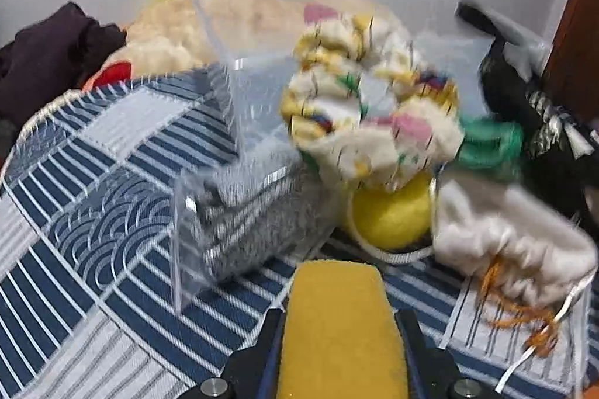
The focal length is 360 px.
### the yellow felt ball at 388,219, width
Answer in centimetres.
3.6 cm.

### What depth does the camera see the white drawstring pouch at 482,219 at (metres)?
0.153 m.

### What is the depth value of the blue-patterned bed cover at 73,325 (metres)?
0.132 m.

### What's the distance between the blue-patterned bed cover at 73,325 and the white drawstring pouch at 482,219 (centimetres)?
20.0 cm.

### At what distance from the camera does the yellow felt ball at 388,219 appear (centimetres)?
15.6 cm.

